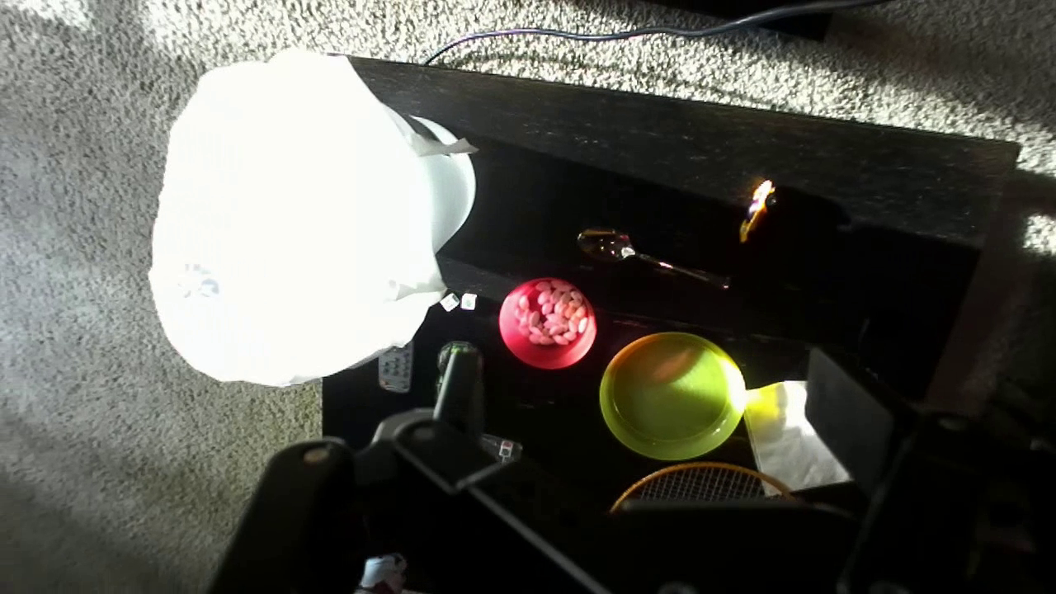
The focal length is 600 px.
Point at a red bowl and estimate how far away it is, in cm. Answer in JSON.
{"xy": [544, 355], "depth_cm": 79.5}
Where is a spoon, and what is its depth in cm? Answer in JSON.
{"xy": [606, 246], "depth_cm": 76.5}
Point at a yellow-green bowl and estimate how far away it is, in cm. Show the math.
Position in the image: (672, 380)
Edges: (600, 396), (746, 396)
Apparent size = 746 − 600 = 146 px
Real size ≈ 19.2 cm
Distance = focal length × real size / apparent size = 600 × 19.2 / 146 = 78.9 cm
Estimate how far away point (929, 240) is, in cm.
70.4
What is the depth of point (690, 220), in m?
0.740
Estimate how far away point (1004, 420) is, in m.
1.228
